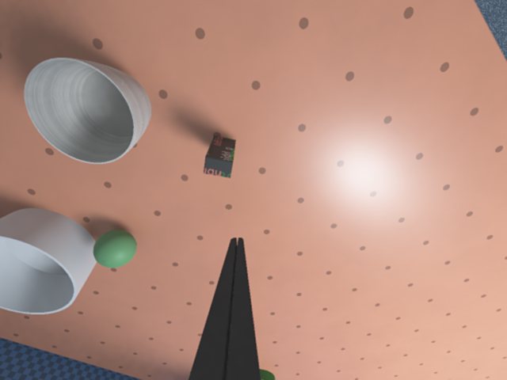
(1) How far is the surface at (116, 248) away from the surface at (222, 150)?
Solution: 163 millimetres
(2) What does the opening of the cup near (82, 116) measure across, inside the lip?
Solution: 69 millimetres
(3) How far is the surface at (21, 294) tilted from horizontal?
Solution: 85 degrees
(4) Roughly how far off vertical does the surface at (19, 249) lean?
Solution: 90 degrees
